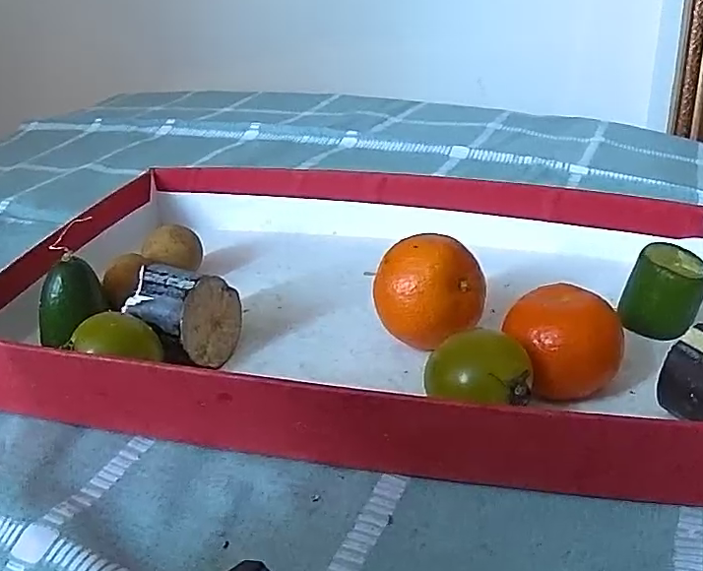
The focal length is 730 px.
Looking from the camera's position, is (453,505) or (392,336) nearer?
(453,505)

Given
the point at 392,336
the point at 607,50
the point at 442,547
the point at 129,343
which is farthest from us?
the point at 607,50

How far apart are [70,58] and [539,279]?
89.0cm

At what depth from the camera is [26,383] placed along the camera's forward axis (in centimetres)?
24.5

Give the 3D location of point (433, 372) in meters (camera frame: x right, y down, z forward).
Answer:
(0.026, 0.028, 0.234)

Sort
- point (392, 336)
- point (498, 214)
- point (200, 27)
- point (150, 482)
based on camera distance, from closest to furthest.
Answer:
point (150, 482)
point (392, 336)
point (498, 214)
point (200, 27)

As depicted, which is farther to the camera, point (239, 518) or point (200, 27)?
point (200, 27)

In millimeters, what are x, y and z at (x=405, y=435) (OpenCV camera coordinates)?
(15, 43, 209)

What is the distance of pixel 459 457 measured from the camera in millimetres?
208

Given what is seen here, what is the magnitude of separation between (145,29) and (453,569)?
0.944 metres

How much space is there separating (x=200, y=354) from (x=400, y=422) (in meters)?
0.096

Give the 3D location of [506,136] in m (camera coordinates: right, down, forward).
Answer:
(0.124, -0.125, 0.593)

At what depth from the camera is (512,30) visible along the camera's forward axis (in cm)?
88.4

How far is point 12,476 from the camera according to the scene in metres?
0.227

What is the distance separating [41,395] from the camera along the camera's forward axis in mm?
246

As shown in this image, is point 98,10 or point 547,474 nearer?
point 547,474

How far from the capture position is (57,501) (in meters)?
0.214

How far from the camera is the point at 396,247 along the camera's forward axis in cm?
28.0

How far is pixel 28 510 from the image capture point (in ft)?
0.689

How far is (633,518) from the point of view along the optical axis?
0.196 metres

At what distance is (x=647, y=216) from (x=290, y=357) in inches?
7.61

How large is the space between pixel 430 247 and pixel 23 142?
21.17 inches

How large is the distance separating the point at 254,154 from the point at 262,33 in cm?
44.8
